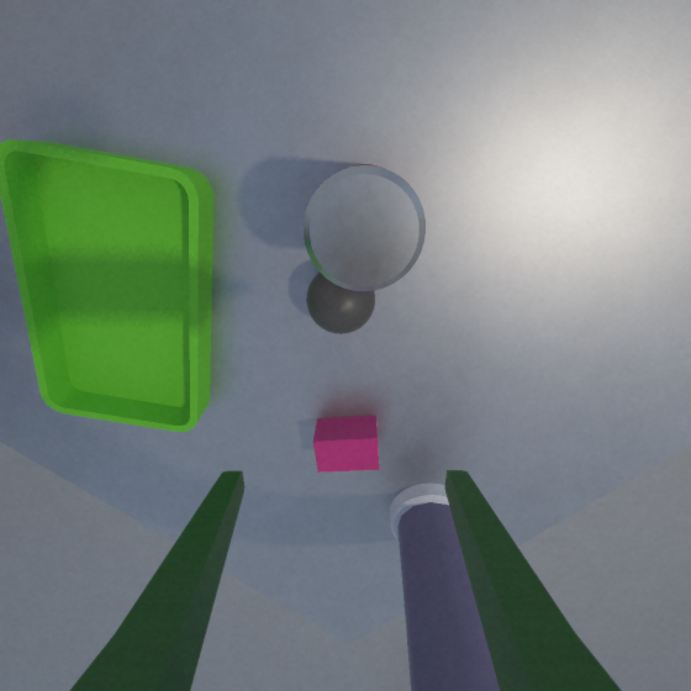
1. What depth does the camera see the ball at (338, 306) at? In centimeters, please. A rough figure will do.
29 centimeters, roughly.
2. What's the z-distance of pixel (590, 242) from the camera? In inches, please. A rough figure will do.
That's 13 inches.
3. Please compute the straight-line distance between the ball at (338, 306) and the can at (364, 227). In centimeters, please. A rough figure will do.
roughly 10 centimeters
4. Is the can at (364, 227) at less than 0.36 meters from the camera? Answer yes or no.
yes
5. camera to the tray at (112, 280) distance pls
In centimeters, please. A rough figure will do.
35 centimeters from the camera.
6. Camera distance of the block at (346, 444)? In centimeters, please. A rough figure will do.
The depth is 37 centimeters.
